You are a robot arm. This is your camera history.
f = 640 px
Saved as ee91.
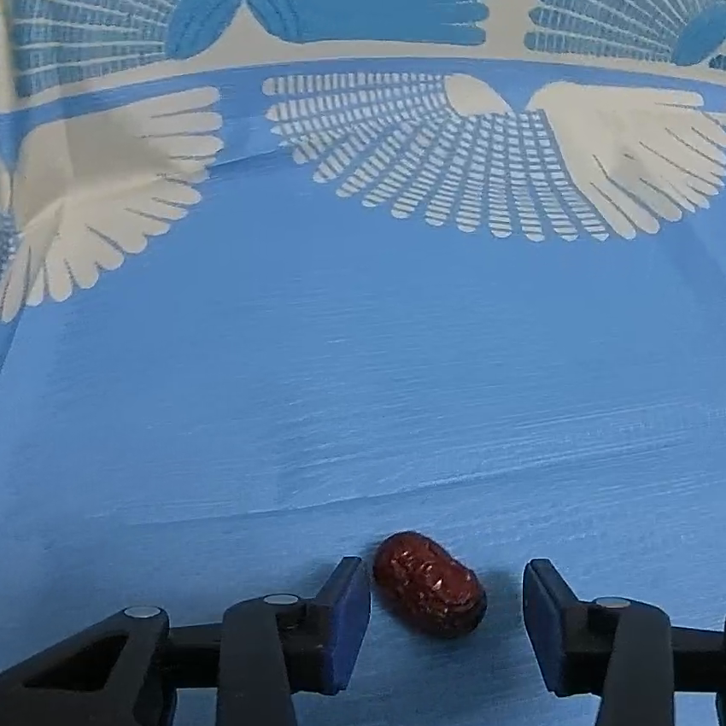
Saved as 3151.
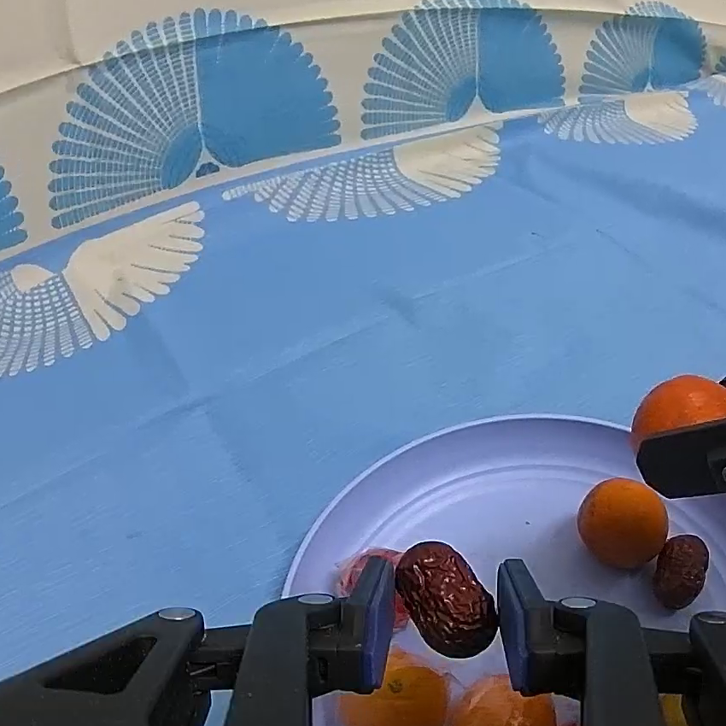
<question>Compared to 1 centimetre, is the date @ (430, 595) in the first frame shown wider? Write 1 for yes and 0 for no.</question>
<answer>1</answer>
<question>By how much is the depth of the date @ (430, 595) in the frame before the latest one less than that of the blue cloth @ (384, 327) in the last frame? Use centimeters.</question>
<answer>22.6 centimetres.</answer>
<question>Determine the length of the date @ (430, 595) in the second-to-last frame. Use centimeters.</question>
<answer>Approximately 3.5 centimetres.</answer>
